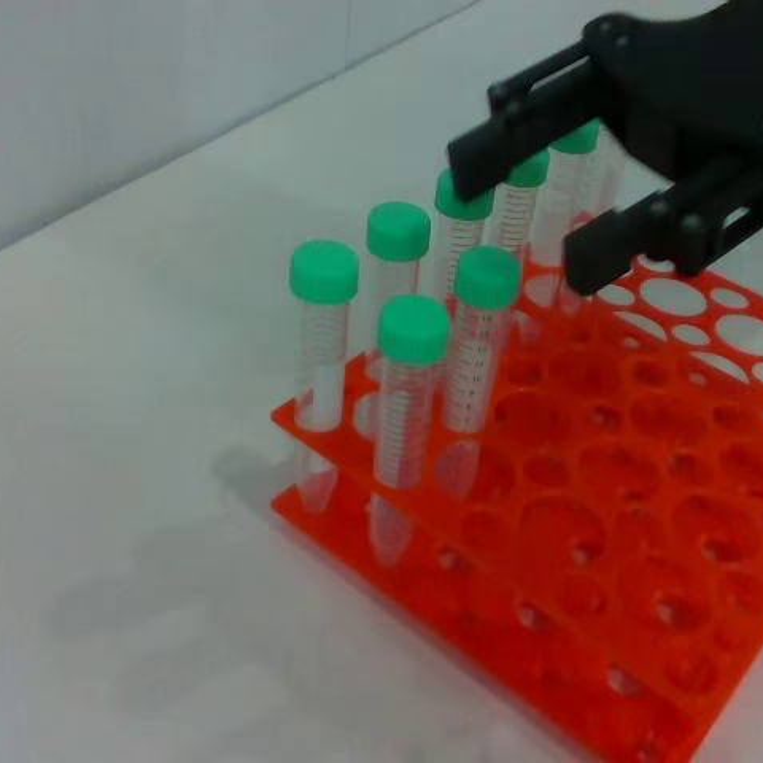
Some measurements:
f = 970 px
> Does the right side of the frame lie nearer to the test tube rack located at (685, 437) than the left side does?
Yes
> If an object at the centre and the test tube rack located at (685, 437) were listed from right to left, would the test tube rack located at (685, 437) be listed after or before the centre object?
Before
